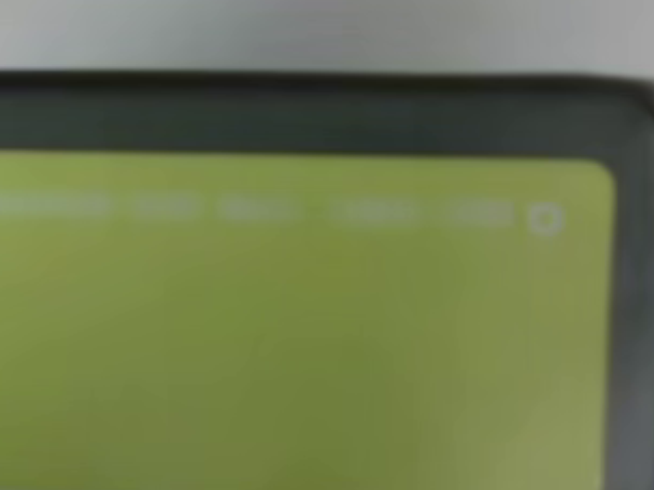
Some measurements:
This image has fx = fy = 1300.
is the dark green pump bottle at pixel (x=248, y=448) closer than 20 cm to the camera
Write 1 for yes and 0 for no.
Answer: 1
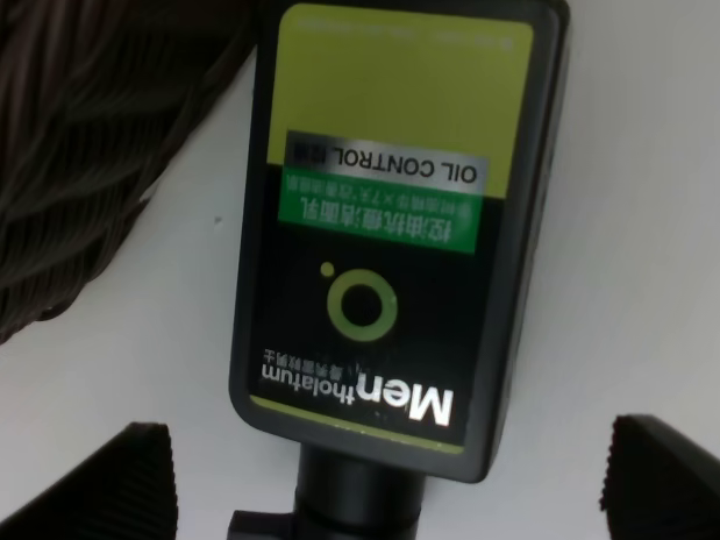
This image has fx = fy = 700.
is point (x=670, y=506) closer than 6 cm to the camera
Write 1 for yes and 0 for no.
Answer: 0
